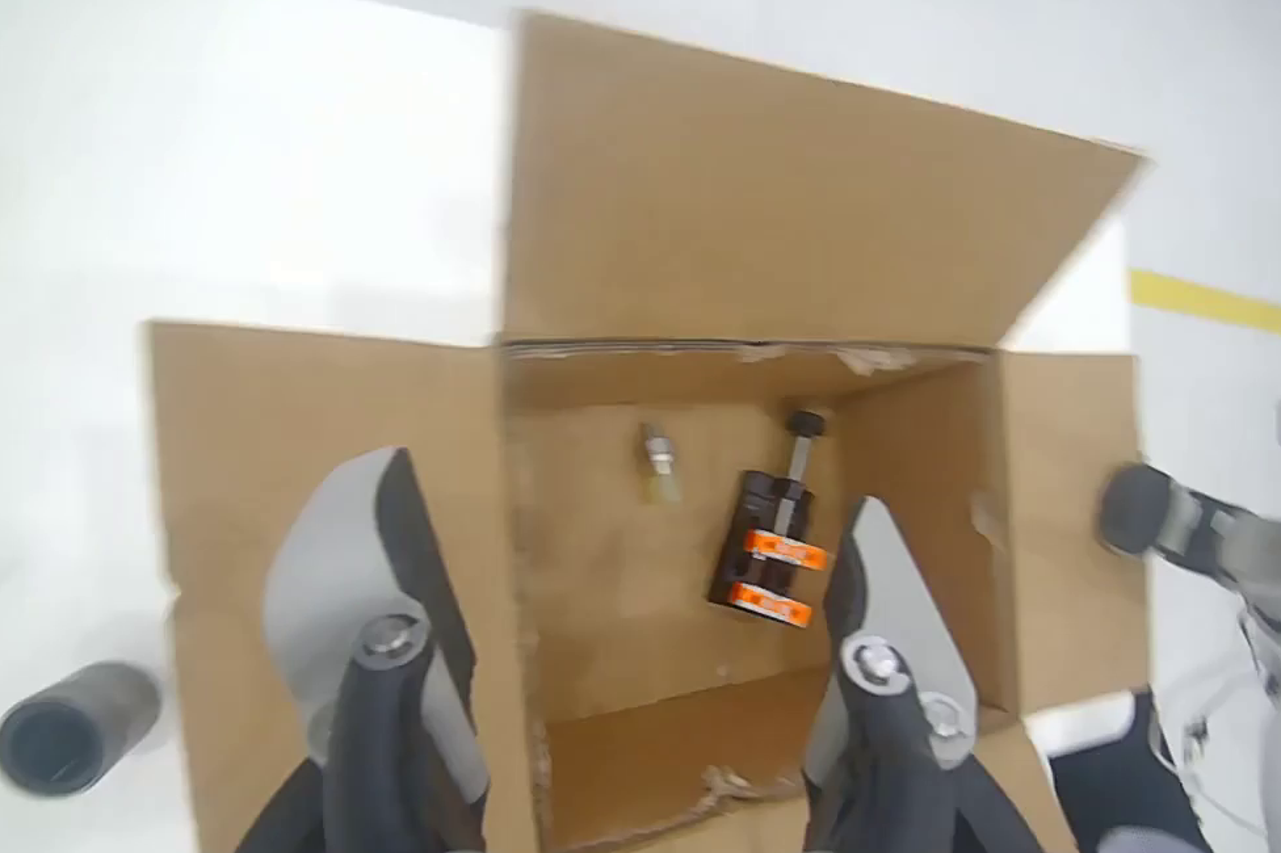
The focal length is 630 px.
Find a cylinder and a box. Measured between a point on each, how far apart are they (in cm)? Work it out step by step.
Cylinder: at (62, 736), depth ≈ 27.6 cm
Box: at (733, 240), depth ≈ 25.8 cm
Difference in the image plane ≈ 37.8 cm
Depth difference = 27.6 - 25.8 = 1.8 cm
Distance = √(difference in the image plane² + depth difference²) = √(37.8² + 1.8²) = 37.8 cm
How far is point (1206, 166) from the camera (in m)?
1.86
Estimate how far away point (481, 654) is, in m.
0.26
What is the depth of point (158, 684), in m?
0.35
